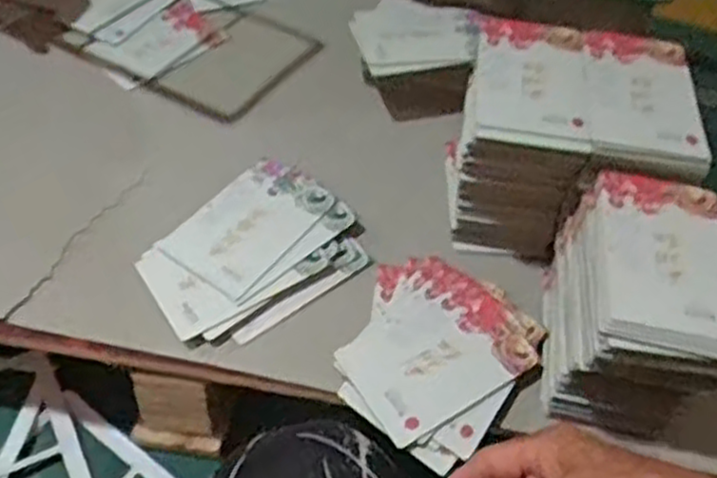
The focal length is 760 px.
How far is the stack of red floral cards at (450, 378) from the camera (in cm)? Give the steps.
Endpoints: (494, 286), (387, 437)
True size ≈ 14.5 cm
Size in pixels = √((494 - 387)² + (437 - 286)²) = 185 px
Distance = focal length · true size / size in pixels = 760 · 14.5 / 185 = 59.6 cm
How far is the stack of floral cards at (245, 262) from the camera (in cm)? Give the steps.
Endpoints: (165, 318), (333, 193)
True size ≈ 17.7 cm
Size in pixels = √((333 - 165)² + (318 - 193)²) = 209 px
Distance = focal length · true size / size in pixels = 760 · 17.7 / 209 = 64.4 cm
